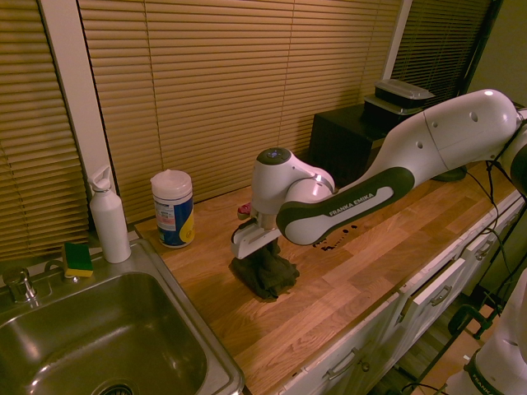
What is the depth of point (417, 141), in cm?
52.4
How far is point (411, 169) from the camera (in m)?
0.531
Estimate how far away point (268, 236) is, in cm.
80.2
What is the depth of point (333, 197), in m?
0.576
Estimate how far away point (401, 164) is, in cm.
53.0
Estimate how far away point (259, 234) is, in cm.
77.6
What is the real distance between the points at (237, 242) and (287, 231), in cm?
17.5
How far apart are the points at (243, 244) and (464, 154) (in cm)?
46.5
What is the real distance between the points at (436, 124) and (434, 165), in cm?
6.5
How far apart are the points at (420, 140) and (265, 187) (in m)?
0.298
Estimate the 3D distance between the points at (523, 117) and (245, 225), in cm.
52.6
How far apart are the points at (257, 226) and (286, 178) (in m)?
0.152
